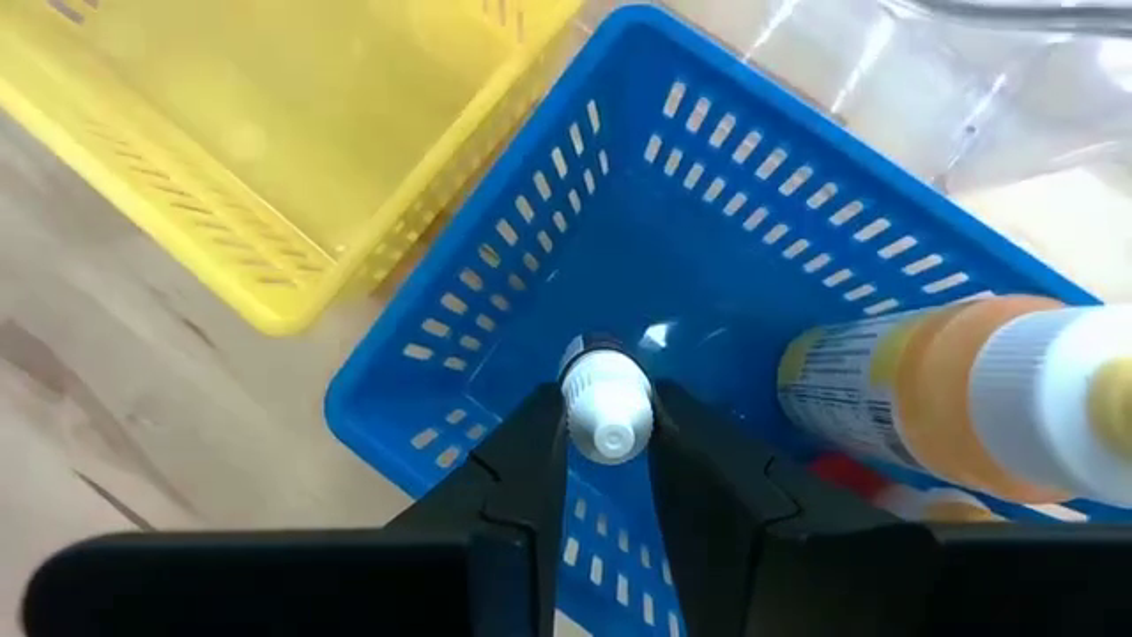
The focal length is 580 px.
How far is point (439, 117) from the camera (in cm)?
18.0
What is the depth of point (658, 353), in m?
0.17
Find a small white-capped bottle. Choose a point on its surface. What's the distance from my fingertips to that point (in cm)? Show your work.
Where the fingertips would meet: pixel (618, 414), depth ~ 10.9 cm
Small white-capped bottle: pixel (605, 406), depth ~ 9.4 cm
Ahead = object depth - fingertip depth = 9.4 - 10.9 = -1.5 cm
Right of the fingertips ~ -0.3 cm
Down from the fingertips ~ -0.4 cm
Distance = sqrt(ahead**2 + right**2 + down**2) = sqrt((-1.5)**2 + (-0.3)**2 + (-0.4)**2) = 1.6 cm
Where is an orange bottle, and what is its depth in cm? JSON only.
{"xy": [956, 383], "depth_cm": 9.4}
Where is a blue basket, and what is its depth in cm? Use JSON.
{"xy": [743, 266], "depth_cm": 17.3}
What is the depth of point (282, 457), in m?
0.17
